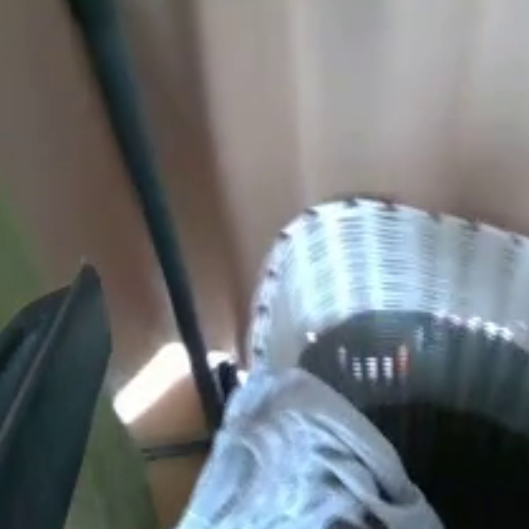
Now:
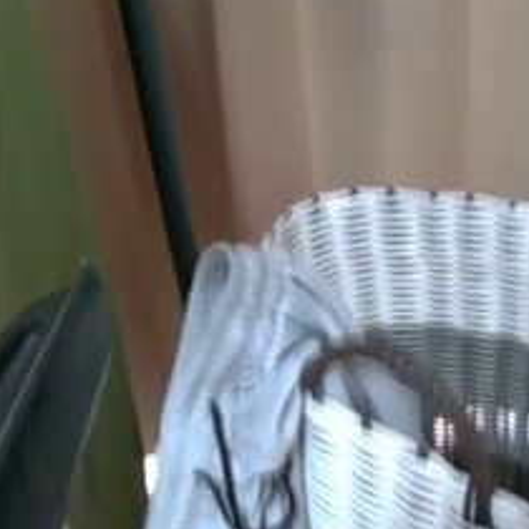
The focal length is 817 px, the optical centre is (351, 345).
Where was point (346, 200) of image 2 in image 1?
[343, 212]
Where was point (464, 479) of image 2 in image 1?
out of view
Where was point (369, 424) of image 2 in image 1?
out of view
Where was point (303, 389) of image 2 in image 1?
out of view
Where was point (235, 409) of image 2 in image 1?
out of view
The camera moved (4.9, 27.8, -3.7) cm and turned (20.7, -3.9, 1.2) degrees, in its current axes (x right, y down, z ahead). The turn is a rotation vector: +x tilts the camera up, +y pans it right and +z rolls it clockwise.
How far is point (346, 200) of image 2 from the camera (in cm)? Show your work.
Match in image 1: (343, 212)
Lens distortion: small
Corrected for the turn = (343, 212) rotated by (-20.7, 3.9, -1.2) degrees = (400, 510)
Disparity in y = 510 - 200 = 310 px
Pixels from centre = 510 - 345 = 165 px
Depth = (focal length * move down - pixels from centre * move ahead) / disparity = (817 * 27.8 - 165 * (-3.7)) / 310 = (22712.6 - (-610.5)) / 310 = 23323.1 / 310 = 75.2 cm
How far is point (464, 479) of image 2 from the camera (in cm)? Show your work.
Match in image 1: out of view, so can't triangulate
Depth by eye ~ 44.4 cm
